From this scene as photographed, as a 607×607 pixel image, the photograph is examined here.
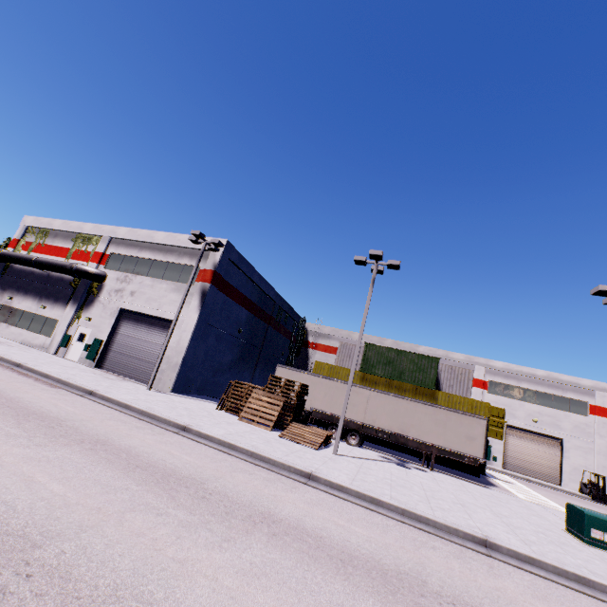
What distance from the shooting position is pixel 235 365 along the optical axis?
26.4 meters

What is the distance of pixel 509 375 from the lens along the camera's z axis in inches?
1321

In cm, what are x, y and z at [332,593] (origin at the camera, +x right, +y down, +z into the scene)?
(44, 436, 457)

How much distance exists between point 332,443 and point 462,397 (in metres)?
13.7

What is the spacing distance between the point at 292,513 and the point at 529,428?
35.1 m

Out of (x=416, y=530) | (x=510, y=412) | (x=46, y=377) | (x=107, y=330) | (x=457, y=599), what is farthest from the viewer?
(x=510, y=412)

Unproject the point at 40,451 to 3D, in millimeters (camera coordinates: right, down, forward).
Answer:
(-5664, 3194, 6531)

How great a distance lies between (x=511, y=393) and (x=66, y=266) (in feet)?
145

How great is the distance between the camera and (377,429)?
18734mm

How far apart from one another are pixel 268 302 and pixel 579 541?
2519 centimetres

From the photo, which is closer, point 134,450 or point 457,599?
point 457,599

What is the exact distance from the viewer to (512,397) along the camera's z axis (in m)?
32.9

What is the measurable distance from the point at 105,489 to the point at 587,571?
1172cm

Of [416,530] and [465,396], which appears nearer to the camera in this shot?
[416,530]

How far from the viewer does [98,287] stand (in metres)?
23.9

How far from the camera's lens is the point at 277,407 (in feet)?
53.0

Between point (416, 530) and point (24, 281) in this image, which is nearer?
point (416, 530)

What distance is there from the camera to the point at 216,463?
29.5ft

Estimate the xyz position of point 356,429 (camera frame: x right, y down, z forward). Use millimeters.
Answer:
(3293, 7861, 18984)

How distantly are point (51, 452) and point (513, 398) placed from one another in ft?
129

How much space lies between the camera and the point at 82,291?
2394 centimetres

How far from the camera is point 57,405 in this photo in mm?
10359

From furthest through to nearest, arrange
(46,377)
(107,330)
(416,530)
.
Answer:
1. (107,330)
2. (46,377)
3. (416,530)
